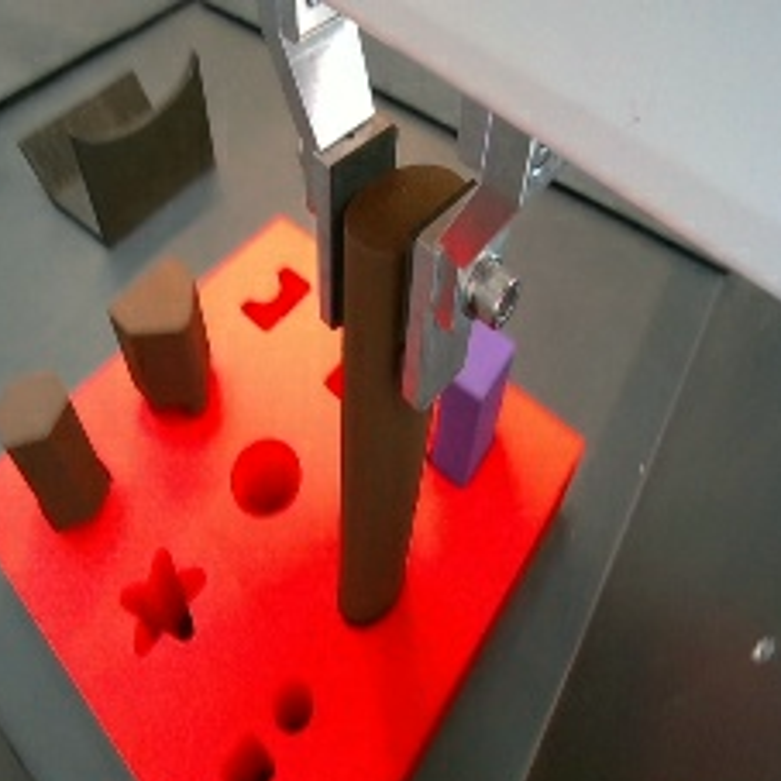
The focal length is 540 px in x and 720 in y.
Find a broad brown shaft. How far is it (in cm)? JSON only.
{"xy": [383, 438], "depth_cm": 15.9}
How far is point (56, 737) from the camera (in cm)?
26.3
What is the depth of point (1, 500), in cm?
26.8
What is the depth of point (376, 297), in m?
0.126
